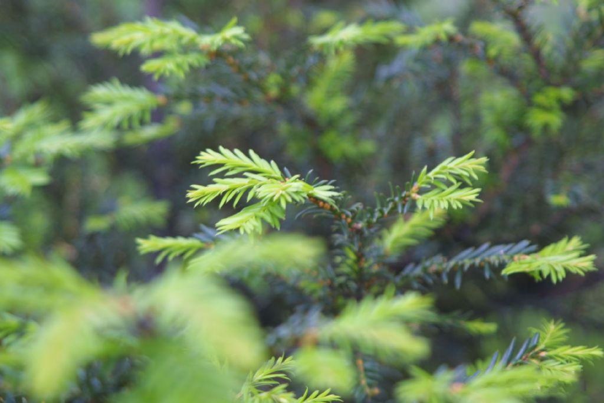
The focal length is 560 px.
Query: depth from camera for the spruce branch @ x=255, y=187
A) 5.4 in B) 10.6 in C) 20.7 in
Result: B
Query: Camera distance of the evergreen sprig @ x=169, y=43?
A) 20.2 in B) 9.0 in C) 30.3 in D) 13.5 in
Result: D
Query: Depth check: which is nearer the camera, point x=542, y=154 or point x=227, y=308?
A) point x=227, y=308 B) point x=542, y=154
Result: A
